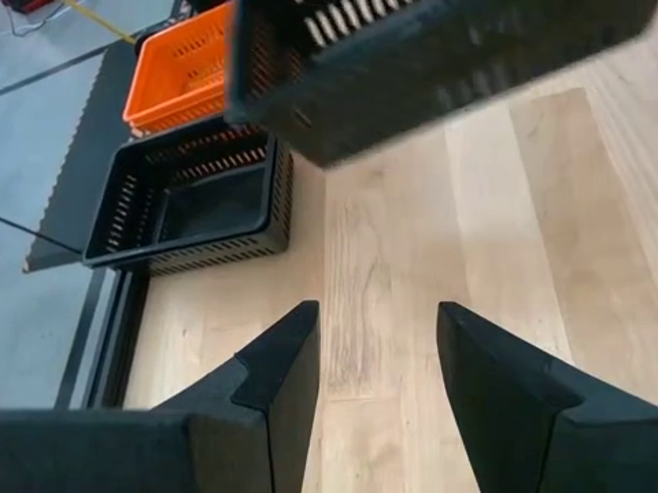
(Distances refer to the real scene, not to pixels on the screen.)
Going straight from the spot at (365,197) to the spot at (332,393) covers 14.1 centimeters.
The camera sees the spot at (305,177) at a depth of 36.2 centimeters.
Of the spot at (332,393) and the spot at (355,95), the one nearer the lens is the spot at (355,95).
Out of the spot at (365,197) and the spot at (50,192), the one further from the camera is the spot at (50,192).
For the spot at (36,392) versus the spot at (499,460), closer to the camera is the spot at (499,460).
